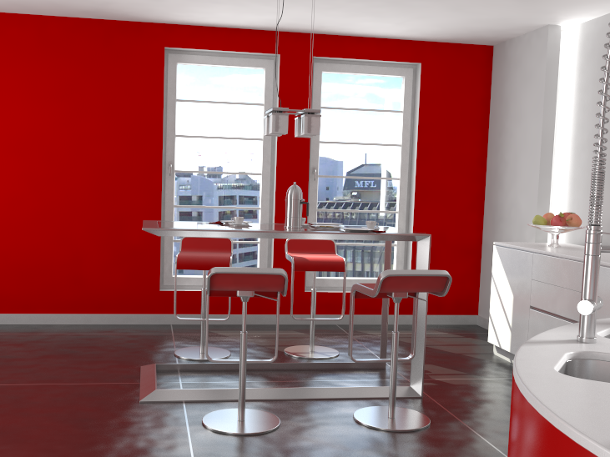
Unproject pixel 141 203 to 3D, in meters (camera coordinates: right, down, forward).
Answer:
(-1.42, -0.21, 6.36)

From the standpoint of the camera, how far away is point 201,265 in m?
5.18

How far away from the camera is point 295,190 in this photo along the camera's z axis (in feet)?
15.1

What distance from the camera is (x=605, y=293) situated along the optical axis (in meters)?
4.39

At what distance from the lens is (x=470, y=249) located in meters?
7.02

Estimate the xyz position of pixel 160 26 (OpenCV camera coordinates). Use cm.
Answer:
(-123, -172, 629)

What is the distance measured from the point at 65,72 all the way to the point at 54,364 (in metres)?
2.57

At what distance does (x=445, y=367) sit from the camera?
17.5 ft

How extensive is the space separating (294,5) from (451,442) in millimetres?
3391

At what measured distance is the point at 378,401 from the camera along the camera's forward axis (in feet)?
14.5

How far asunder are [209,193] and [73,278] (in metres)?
1.39

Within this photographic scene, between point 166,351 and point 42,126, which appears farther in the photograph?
point 42,126

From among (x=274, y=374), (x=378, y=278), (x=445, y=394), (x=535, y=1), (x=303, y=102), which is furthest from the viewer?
(x=303, y=102)

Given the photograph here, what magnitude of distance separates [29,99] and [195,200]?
1.63m

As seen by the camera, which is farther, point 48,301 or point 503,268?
point 48,301

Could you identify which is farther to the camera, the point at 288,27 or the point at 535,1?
the point at 288,27

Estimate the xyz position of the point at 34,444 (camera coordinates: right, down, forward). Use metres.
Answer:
(-1.28, 1.03, 3.43)

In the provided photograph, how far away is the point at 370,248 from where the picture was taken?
6944 mm

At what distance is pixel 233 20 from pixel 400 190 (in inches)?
85.5

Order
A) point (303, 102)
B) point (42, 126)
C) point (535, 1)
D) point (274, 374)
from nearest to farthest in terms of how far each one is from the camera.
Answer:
point (274, 374), point (535, 1), point (42, 126), point (303, 102)

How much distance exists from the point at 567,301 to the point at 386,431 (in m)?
1.64

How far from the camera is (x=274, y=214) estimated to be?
6.61 metres

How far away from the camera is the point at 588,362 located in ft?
6.20
